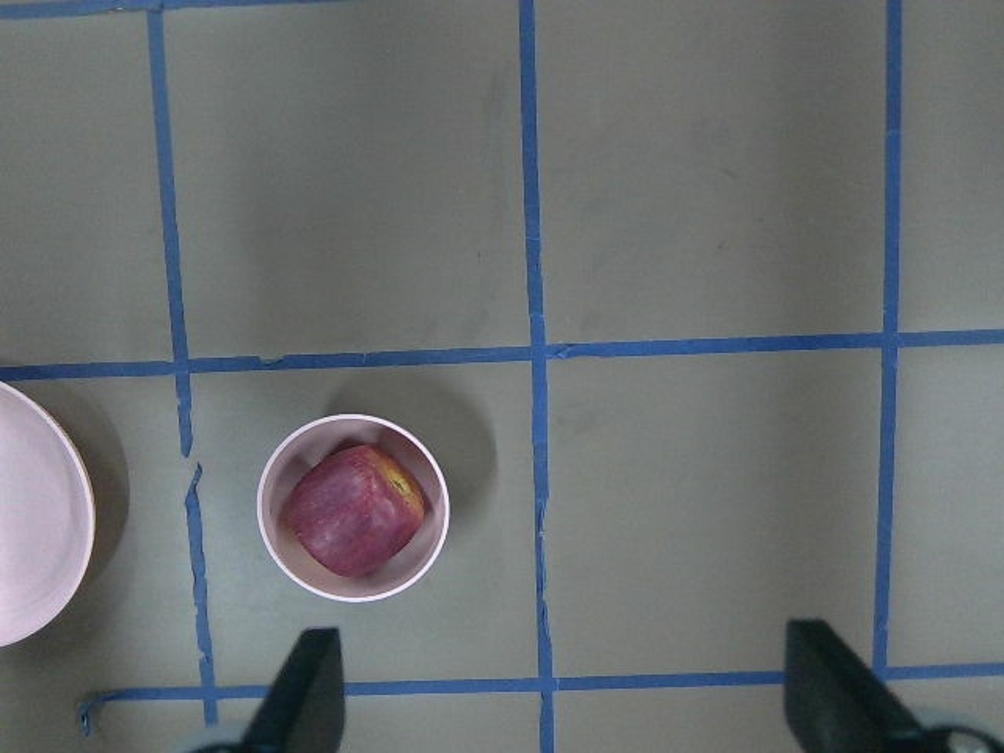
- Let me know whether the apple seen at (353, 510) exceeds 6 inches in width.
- Nope
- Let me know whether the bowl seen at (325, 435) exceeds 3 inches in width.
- Yep
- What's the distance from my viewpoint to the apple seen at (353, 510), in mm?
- The camera is 456 millimeters from the apple seen at (353, 510).
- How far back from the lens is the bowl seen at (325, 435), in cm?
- About 48.4 centimeters from the camera.
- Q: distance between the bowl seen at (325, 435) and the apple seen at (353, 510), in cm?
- Just about 5.8 centimeters.
